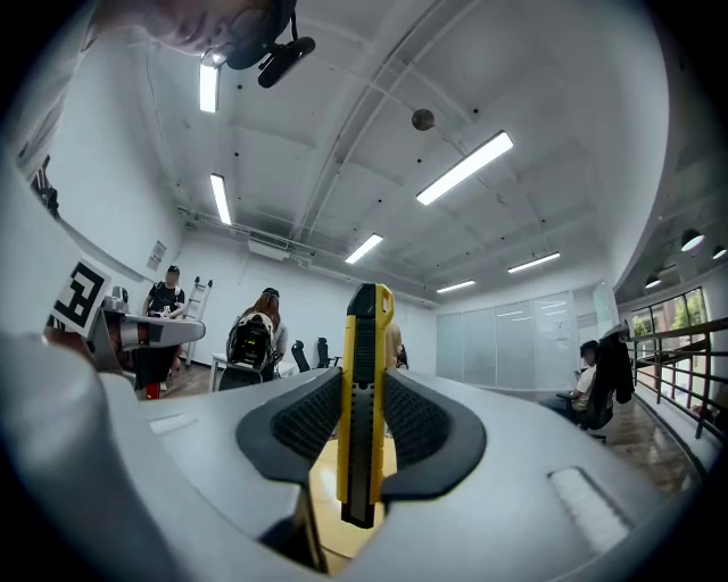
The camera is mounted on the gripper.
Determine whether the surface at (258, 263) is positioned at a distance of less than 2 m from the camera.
no
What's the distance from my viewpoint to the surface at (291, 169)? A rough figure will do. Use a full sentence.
Relative to the camera, the surface at (291, 169) sits at a depth of 1.7 m.
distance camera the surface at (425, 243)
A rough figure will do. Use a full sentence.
The depth of the surface at (425, 243) is 2.6 m.
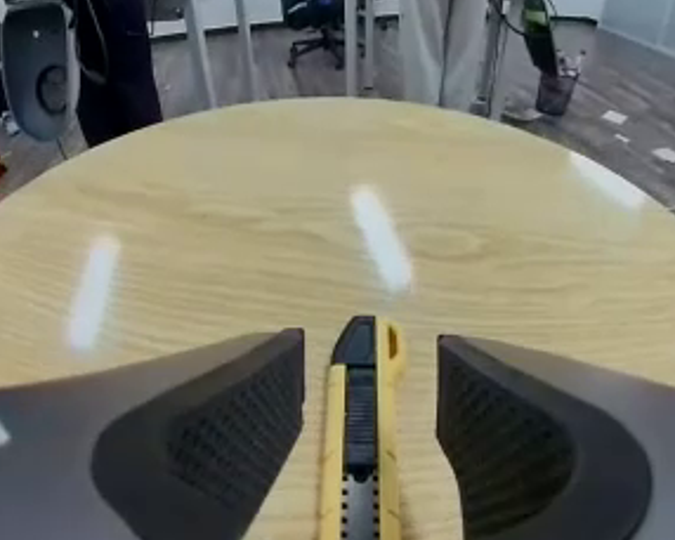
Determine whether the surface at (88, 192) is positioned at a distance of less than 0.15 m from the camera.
no
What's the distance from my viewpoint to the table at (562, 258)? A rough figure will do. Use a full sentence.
Relative to the camera, the table at (562, 258) sits at a depth of 0.2 m.
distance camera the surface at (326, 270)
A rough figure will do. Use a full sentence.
The depth of the surface at (326, 270) is 0.2 m.
